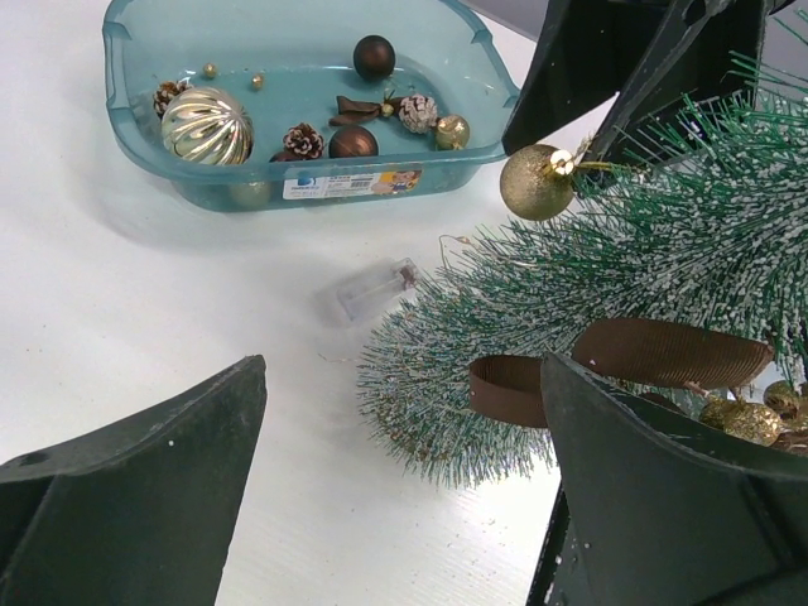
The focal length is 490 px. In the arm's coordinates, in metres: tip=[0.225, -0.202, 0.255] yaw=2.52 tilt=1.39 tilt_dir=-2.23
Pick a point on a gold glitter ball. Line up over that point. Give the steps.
Gold glitter ball: at (537, 192)
Spot straight below the gripper: (338, 491)
Offset right in the picture ≈ 0.072 m
Offset up in the picture ≈ 0.106 m
Picture right, in the arm's axes = (cos(yaw), sin(yaw)) = (cos(2.52), sin(2.52)) = (-0.813, 0.582)
Picture up, in the arm's axes = (-sin(yaw), cos(yaw)) = (-0.582, -0.813)
Move = offset right × picture right + offset up × picture up = 0.072 × (-0.813, 0.582) + 0.106 × (-0.582, -0.813) = (-0.120, -0.044) m
New position = tip + move = (0.225, -0.202) + (-0.120, -0.044) = (0.105, -0.246) m
Length of the move = √((-0.120)² + (-0.044)²) = 0.128 m
Lined up before the move (within 0.02 m)? 0.128 ≥ 0.02, so no
